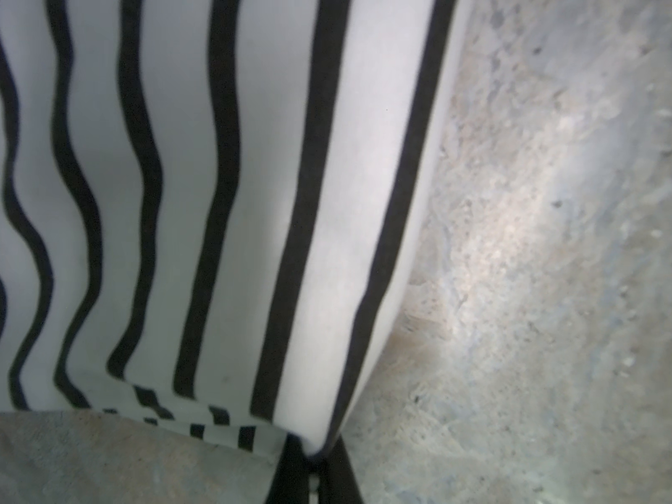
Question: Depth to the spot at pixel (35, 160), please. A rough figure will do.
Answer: 3 inches.

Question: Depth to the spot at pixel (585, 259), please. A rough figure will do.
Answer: 3 inches.

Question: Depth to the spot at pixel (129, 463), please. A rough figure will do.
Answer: 4 inches.

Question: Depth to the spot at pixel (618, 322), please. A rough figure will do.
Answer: 3 inches.

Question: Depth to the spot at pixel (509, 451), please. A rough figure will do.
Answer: 4 inches.

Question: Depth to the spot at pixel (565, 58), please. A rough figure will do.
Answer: 3 inches.

